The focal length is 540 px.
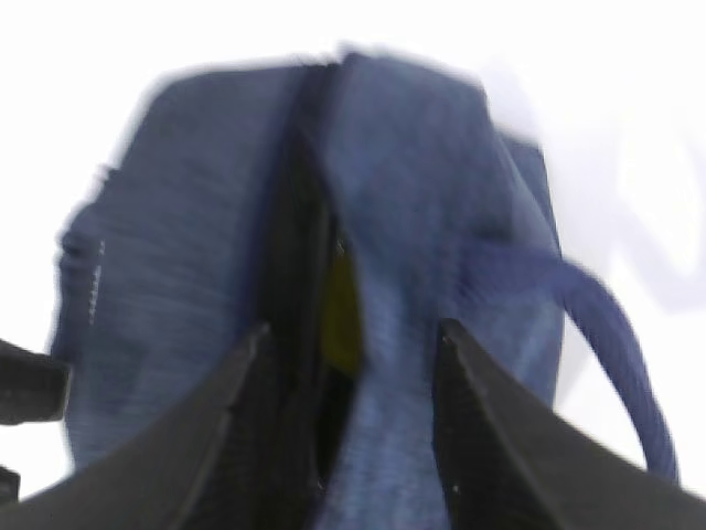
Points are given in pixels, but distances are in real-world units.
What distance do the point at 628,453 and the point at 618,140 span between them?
16.0 centimetres

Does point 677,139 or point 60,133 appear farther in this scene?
point 60,133

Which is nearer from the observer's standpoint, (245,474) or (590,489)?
(590,489)

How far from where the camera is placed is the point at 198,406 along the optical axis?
0.085 meters

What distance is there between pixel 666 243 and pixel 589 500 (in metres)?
0.253

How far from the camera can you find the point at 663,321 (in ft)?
0.900

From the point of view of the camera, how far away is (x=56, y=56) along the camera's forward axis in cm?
47.1

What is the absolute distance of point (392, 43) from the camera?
338mm

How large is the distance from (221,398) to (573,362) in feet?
0.819

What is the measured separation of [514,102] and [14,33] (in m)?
0.457

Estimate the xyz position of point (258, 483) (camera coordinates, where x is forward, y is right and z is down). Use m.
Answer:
(0.104, -0.018, 0.045)

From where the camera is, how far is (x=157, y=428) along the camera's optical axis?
80 mm

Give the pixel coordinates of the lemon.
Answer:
(343, 310)

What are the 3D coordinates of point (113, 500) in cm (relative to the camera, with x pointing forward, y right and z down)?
(6.1, -2.7, 2.9)

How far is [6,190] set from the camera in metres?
0.496

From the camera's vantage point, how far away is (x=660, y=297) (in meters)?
0.275

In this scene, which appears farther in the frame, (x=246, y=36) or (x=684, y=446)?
(x=246, y=36)

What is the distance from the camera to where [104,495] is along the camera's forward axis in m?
0.063
